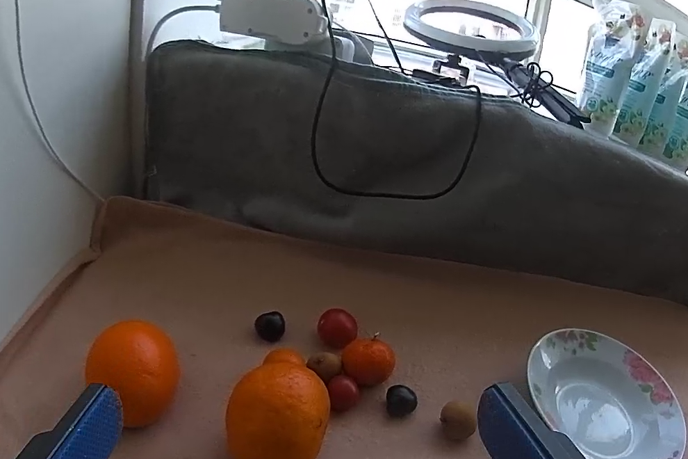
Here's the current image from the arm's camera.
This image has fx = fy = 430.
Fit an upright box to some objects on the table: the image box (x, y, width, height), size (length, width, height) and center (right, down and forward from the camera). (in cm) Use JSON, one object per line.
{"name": "orange fruit", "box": [341, 335, 55, 52], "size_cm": [3.7, 2.6, 2.7], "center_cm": [1.9, 10.3, 31.3]}

